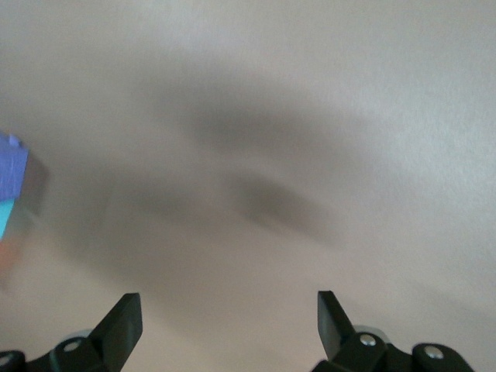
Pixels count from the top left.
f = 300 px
<question>If I rotate the picture 90 degrees clockwise, is the gripper below or above the purple block at (12, 153)?</question>
<answer>below</answer>
<question>To spot the blue block at (8, 204) near the end of an edge-to-edge sweep of the photo, should the sweep begin at the right or left edge?</question>
<answer>right</answer>
